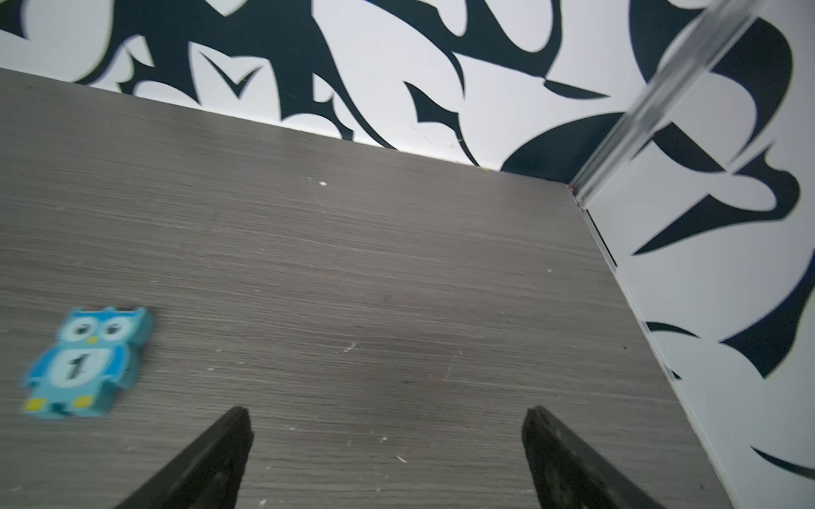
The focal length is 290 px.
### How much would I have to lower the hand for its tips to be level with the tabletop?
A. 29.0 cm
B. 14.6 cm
B

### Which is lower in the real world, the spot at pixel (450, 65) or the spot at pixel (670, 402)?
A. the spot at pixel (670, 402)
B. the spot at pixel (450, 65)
A

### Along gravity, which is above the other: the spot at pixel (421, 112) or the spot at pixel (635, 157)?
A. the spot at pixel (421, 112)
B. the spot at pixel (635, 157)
B

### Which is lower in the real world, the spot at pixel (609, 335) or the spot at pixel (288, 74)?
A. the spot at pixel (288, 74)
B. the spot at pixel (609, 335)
B

